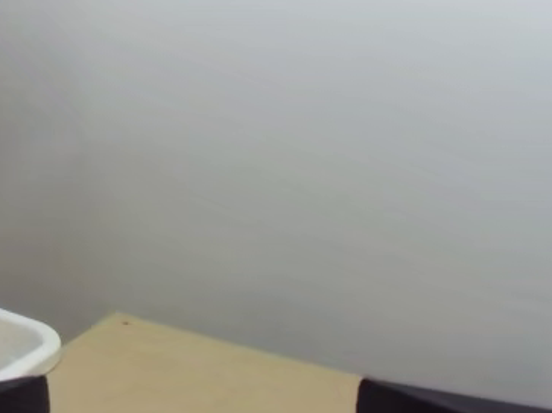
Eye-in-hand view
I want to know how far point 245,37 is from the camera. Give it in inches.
Roughly 26.0 inches
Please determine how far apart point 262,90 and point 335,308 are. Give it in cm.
Roughly 29.7 centimetres
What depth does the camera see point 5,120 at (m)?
Roughly 0.717 metres
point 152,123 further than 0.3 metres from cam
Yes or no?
Yes
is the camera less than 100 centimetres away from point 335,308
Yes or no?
Yes
